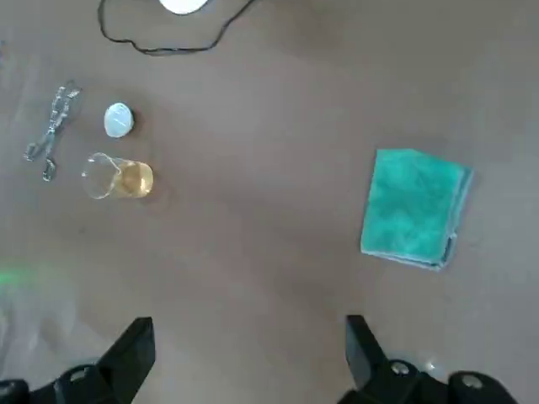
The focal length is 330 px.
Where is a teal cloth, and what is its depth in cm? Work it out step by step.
Position in the image: (418, 193)
Opposite edges: (400, 261), (426, 154)
Apparent size = sqrt((426 - 400)**2 + (261 - 154)**2) = 110 px
Actual size ~ 14.6 cm
Distance from the camera = focal length * actual size / apparent size = 330 * 14.6 / 110 = 43.8 cm
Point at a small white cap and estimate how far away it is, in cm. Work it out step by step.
Position in the image: (119, 115)
Opposite edges: (119, 103), (119, 137)
Apparent size = 137 - 103 = 34 px
Actual size ~ 6.7 cm
Distance from the camera = focal length * actual size / apparent size = 330 * 6.7 / 34 = 65.0 cm
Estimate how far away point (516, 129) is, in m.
0.398
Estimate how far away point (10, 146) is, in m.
0.816
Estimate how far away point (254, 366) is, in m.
0.535
